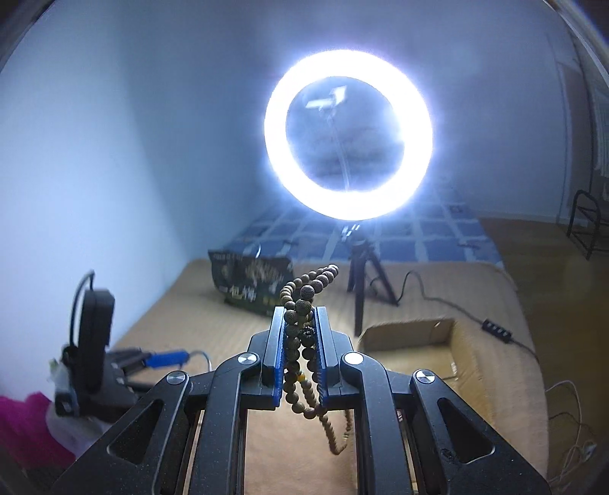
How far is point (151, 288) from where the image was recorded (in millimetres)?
633

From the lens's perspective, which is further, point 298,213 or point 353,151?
point 298,213

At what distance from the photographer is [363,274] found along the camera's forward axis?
1.330 ft

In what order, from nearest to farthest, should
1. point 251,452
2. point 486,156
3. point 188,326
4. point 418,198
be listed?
point 251,452 < point 188,326 < point 418,198 < point 486,156

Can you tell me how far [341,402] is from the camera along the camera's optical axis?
6.4cm

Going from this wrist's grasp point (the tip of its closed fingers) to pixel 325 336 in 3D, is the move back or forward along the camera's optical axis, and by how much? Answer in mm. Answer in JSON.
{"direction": "back", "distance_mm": 37}

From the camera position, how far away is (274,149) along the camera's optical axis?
1.200 feet

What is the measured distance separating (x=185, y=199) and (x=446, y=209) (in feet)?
3.41

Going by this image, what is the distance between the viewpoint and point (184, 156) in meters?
0.72

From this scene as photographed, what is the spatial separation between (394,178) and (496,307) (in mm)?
371

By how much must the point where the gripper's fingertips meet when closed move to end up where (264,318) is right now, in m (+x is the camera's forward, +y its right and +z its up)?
(0.377, -0.080, -0.110)

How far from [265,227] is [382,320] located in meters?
0.73

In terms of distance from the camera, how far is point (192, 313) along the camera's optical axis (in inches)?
22.20

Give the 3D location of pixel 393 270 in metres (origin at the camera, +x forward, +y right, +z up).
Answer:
(0.559, 0.238, -0.045)

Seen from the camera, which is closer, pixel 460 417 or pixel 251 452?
pixel 460 417

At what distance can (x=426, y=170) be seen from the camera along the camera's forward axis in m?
0.26

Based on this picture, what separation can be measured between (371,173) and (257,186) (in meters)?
0.93

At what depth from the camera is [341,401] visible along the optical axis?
0.06 m

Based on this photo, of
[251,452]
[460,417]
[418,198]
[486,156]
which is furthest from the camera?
[486,156]

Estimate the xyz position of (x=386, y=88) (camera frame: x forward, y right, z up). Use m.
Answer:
(0.228, 0.109, 0.207)

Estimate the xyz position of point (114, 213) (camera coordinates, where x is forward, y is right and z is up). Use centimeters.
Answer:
(50.3, -52.3, 11.4)

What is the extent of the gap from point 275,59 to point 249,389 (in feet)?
5.62

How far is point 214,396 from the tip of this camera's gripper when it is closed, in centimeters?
7.8

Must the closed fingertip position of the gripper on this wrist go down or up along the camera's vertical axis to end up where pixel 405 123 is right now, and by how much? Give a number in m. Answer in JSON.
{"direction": "up", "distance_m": 0.201}

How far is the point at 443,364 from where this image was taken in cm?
29.8

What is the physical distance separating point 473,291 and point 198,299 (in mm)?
708

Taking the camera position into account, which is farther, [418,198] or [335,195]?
[418,198]
